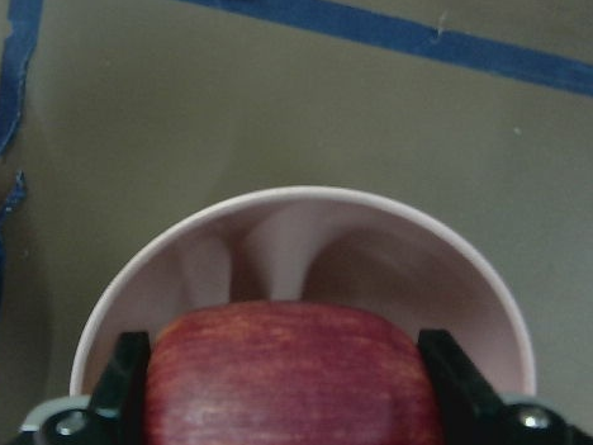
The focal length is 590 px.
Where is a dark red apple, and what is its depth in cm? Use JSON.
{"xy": [286, 403], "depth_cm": 11.8}
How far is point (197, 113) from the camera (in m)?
0.185
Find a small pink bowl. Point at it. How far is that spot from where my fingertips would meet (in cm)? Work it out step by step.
Where the fingertips would meet: pixel (282, 362), depth ≈ 15.9 cm
Small pink bowl: pixel (356, 235), depth ≈ 18.6 cm
Forward = object depth - fingertip depth = 18.6 - 15.9 = 2.7 cm
Right of the fingertips ≈ 2.5 cm
Down from the fingertips ≈ -3.3 cm
Distance = √(forward² + right² + down²) = √(2.7² + 2.5² + (-3.3)²) = 4.9 cm
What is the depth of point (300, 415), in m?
0.116
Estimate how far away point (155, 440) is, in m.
0.119
